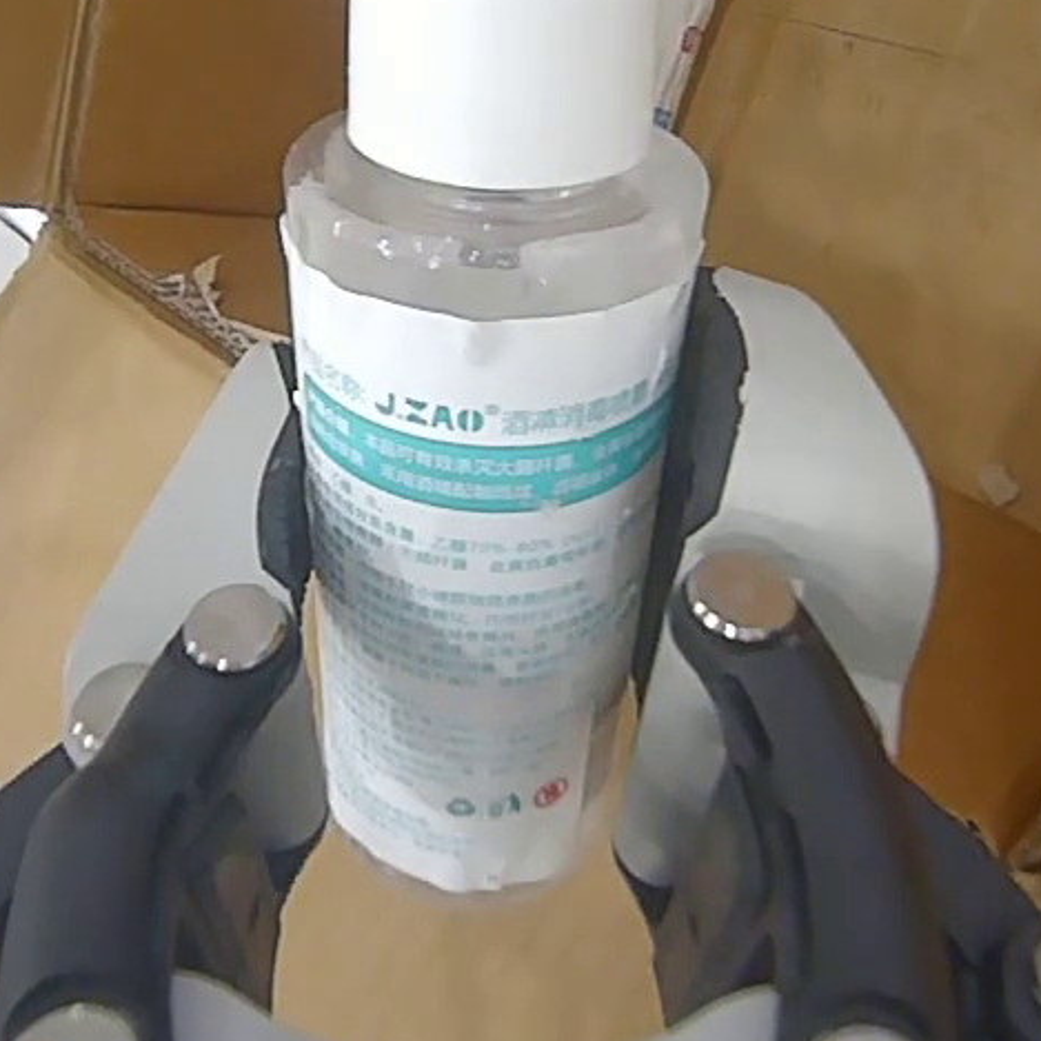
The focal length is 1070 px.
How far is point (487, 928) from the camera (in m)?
0.184
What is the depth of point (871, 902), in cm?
6.3
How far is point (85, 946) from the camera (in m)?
0.064
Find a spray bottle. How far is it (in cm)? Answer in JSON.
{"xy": [493, 236], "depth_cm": 8.4}
